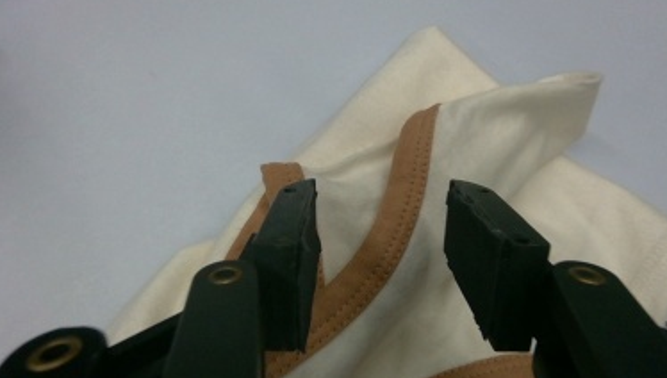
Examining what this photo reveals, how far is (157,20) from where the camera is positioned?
8.18 inches

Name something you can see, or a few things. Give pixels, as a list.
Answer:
- tan band (391, 234)

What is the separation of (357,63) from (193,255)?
11.7 centimetres

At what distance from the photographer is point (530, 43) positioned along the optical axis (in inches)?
7.54

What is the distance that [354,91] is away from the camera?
0.594ft

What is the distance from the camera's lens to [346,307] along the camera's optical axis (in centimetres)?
10.1

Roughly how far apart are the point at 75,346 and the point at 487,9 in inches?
8.78

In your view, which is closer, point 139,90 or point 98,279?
point 98,279

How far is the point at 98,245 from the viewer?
15.4cm

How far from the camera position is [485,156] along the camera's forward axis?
4.97 inches

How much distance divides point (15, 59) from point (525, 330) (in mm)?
250

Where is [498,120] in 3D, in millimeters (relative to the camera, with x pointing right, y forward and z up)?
(55, 127, 23)

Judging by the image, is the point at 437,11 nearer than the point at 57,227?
No

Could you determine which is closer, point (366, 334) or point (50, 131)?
point (366, 334)

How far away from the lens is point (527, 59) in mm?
187

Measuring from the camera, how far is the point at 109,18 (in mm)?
210

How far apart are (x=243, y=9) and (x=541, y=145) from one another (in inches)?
6.45

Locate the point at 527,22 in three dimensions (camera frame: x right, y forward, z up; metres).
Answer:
(0.102, 0.198, 0.088)
